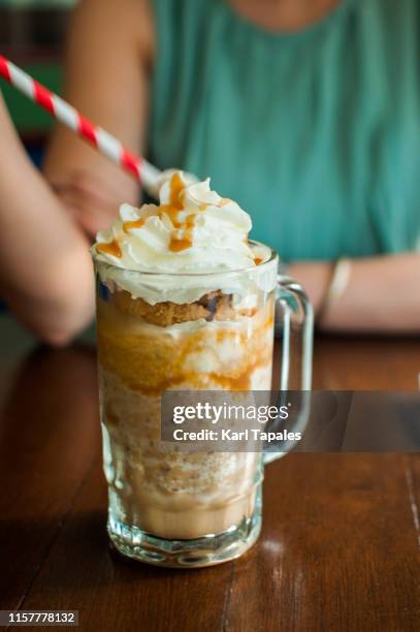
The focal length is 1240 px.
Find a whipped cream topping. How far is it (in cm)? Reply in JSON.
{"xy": [179, 244], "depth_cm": 56.0}
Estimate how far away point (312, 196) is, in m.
1.08
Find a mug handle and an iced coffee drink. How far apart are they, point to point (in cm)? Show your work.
Mug handle: pixel (284, 316), depth ≈ 62.4 cm
Iced coffee drink: pixel (180, 346), depth ≈ 55.6 cm
Gap across the image ≈ 5.3 cm
Depth gap = 62.4 - 55.6 = 6.8 cm
Distance = √(gap across the image² + depth gap²) = √(5.3² + 6.8²) = 8.6 cm
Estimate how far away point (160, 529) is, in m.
0.58
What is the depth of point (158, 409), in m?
0.56
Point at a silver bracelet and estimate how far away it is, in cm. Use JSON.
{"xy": [335, 286], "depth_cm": 92.9}
